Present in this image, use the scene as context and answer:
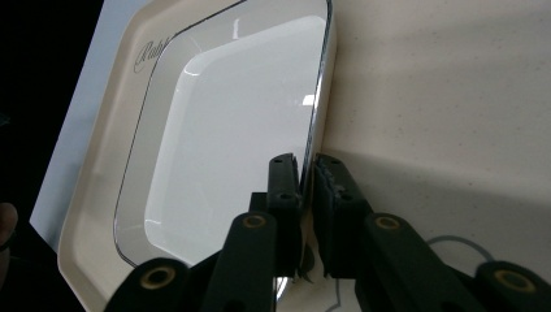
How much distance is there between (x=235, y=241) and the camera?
0.06 metres

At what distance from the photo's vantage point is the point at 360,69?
11.7cm

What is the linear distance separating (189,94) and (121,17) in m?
0.27

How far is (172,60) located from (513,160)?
203 millimetres

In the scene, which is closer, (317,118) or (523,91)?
(523,91)

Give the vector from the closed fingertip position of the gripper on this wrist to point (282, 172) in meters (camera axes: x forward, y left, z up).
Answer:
(-0.024, 0.006, 0.001)

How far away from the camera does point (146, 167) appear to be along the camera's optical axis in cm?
20.8

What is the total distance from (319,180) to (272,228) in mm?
27

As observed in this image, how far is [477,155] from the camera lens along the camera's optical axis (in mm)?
84

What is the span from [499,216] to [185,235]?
151 mm

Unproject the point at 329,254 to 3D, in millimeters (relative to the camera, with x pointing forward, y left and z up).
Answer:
(73, -14, -26)

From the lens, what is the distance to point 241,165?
15.1cm

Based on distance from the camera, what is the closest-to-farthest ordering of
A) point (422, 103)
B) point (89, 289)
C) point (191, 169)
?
point (422, 103), point (191, 169), point (89, 289)

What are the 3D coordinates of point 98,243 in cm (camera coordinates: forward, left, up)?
(24.9, 15.7, -7.8)

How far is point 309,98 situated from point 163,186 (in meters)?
0.13

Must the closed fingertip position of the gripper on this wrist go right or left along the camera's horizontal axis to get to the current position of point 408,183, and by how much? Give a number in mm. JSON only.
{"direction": "right", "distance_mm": 36}

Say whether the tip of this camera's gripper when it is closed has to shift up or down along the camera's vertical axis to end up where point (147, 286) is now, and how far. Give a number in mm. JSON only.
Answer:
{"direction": "down", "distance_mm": 17}

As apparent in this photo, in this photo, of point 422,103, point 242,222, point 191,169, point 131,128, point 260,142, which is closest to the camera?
point 242,222

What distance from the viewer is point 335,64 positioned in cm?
12.6

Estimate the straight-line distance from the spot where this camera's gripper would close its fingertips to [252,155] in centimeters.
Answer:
4.1

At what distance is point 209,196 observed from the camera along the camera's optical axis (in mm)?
162

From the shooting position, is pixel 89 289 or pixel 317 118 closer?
pixel 317 118

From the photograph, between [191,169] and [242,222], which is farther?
[191,169]

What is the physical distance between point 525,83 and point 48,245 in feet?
1.54

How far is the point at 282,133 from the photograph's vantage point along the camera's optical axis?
5.40 inches

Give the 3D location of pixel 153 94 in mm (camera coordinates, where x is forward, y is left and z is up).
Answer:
(205, 88, 45)

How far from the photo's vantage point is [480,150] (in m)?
0.08
